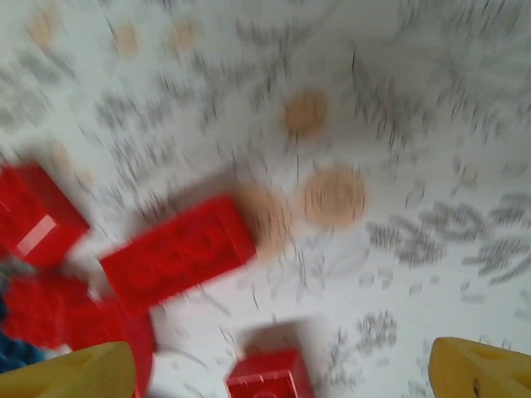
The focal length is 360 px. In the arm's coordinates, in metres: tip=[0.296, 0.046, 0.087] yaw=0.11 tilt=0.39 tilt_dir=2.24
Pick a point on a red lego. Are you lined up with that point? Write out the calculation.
Red lego: pixel (270, 387)
Where the gripper would land: (314, 278)
Offset right in the image ≈ -0.018 m
Offset up in the image ≈ -0.046 m
Image right, in the arm's axes = (cos(yaw), sin(yaw)) = (cos(0.11), sin(0.11)) = (0.994, 0.110)
Image up, in the arm's axes = (-sin(yaw), cos(yaw)) = (-0.110, 0.994)
Move = offset right * image right + offset up * image up = -0.018 * (0.994, 0.110) + (-0.046) * (-0.110, 0.994) = (-0.013, -0.048) m
Target = tip + move = (0.296, 0.046) + (-0.013, -0.048) = (0.283, -0.002) m
Length of the move = sqrt((-0.013)^2 + (-0.048)^2) = 0.050 m
Lined up (within 0.02 m)? 0.050 >= 0.02, so no
